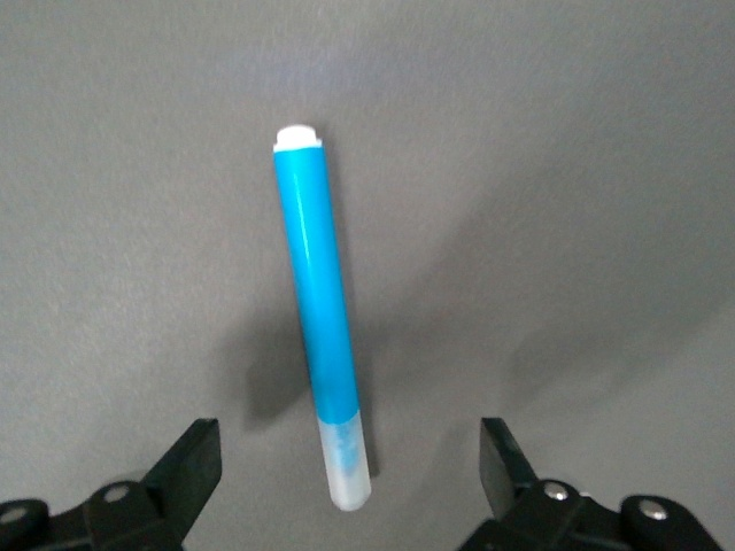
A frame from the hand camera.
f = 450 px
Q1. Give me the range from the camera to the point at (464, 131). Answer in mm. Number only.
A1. 148

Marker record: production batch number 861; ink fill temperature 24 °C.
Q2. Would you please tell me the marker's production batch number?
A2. Batch number 861

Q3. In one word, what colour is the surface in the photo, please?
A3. Grey

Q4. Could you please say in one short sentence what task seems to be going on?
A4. The gripper seems to be getting ready to pick up the marker.

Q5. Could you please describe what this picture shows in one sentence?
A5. A blue marker with a translucent whitish cap and a white end lies on a plain grey surface, with two black gripper fingers at the bottom corners of the view.

